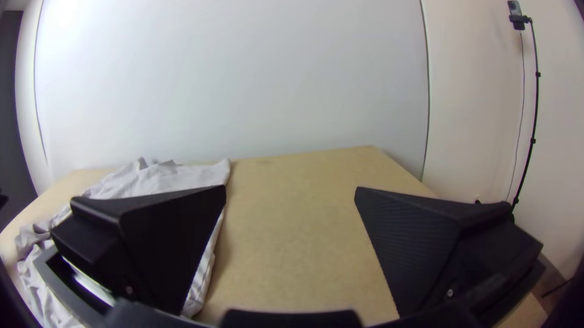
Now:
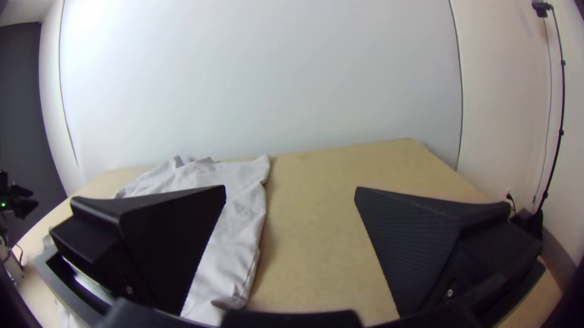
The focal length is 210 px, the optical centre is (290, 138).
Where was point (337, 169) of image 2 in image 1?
[296, 175]
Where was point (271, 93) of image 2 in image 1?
[234, 97]
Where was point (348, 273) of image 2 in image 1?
[302, 280]
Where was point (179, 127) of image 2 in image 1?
[143, 128]
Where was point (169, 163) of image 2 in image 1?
[133, 165]
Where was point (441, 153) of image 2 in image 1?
[406, 160]
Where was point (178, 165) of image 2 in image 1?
[142, 167]
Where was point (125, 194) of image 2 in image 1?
[90, 195]
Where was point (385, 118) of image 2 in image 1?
[348, 125]
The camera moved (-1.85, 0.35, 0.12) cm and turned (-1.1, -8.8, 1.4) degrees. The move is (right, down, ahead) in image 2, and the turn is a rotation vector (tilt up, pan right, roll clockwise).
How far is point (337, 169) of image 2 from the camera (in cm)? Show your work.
In image 1: (296, 175)
Lens distortion: small
With the camera's turn undone = (296, 175) rotated by (1.1, 8.8, -1.4) degrees = (329, 171)
Shift in x = 329 - 337 = -8 px, too small to triangulate
Depth ≈ 45.6 cm
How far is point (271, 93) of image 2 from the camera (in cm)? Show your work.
In image 1: (234, 97)
Lens distortion: small
With the camera's turn undone = (234, 97) rotated by (1.1, 8.8, -1.4) degrees = (266, 95)
Shift in x = 266 - 271 = -5 px, too small to triangulate
Depth ≈ 55.7 cm
